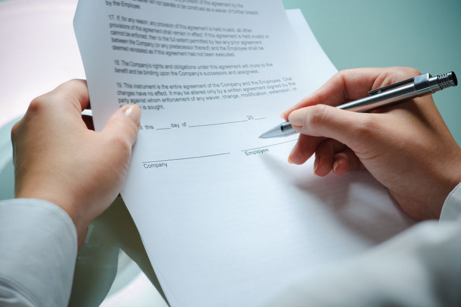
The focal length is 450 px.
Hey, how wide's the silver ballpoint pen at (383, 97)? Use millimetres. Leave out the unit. 12
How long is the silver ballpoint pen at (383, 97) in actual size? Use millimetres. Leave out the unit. 132
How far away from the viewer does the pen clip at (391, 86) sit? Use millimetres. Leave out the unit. 299
